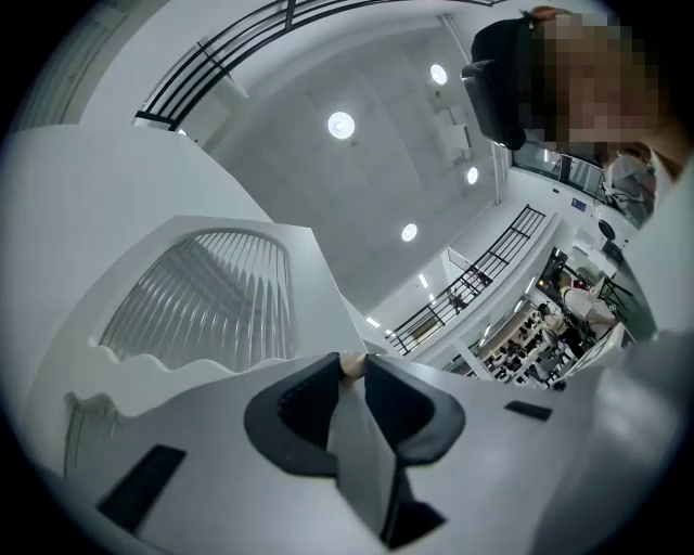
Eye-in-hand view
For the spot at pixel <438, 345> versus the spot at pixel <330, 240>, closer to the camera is the spot at pixel <438, 345>.
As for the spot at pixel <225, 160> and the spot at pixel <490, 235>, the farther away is the spot at pixel <490, 235>.
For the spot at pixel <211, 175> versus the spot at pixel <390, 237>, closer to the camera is the spot at pixel <211, 175>.
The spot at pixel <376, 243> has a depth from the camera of 562 cm.
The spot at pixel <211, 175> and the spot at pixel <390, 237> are 533 cm apart.
